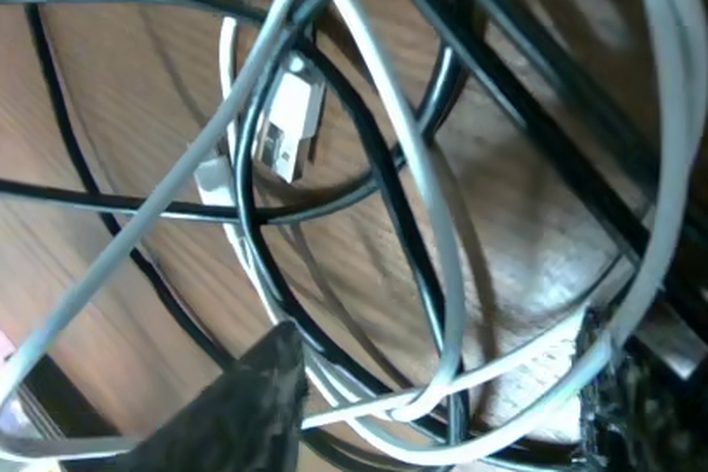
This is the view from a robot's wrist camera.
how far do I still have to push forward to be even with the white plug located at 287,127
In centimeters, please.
about 4.8 cm
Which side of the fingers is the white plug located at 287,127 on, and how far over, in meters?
left: 0.032 m
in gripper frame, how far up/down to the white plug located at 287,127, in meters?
up: 0.026 m
